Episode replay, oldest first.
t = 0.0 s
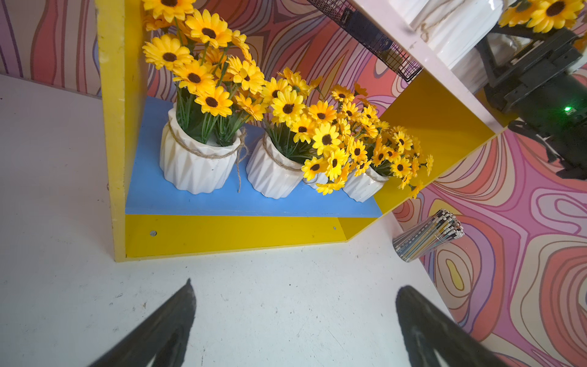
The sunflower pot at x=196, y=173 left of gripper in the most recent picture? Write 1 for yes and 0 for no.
1
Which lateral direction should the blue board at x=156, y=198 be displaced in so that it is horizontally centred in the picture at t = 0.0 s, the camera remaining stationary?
right
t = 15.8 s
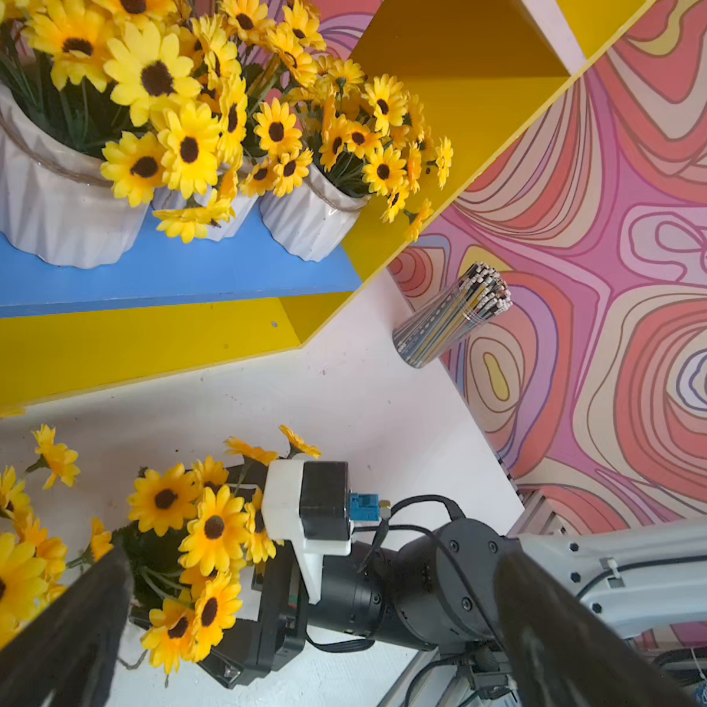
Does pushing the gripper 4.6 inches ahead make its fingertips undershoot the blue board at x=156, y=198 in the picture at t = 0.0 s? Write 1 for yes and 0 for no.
1
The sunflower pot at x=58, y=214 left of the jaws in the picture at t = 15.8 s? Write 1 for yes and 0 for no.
1
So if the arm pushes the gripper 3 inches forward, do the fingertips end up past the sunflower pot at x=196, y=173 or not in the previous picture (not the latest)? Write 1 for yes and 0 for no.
0
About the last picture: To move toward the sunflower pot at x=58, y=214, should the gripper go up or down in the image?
up
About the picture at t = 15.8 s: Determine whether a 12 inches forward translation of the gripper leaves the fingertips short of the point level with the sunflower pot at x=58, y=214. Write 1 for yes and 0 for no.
0
